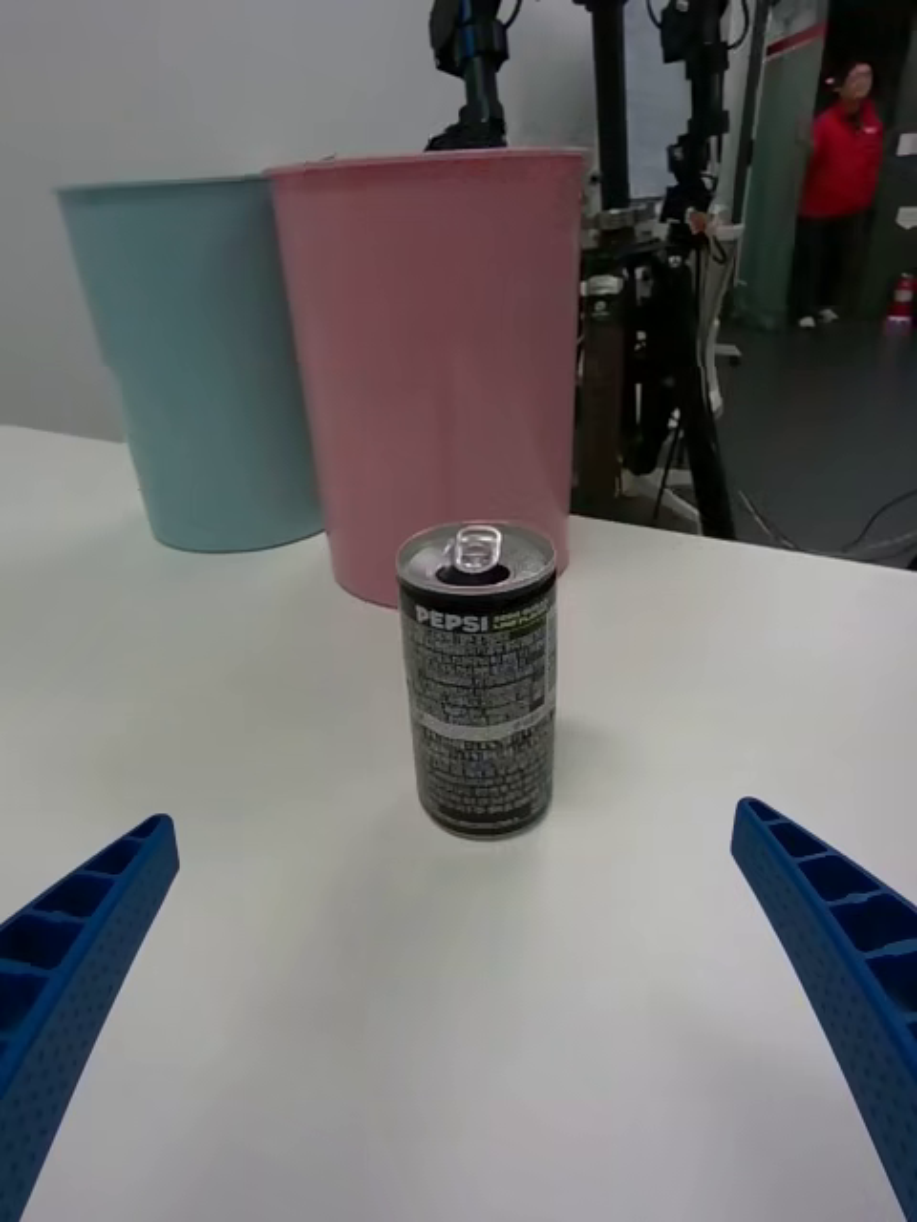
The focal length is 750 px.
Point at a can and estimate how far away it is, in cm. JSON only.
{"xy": [480, 684], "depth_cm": 23.7}
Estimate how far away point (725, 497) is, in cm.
95.3
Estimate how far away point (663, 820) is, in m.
0.275
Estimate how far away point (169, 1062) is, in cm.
20.4
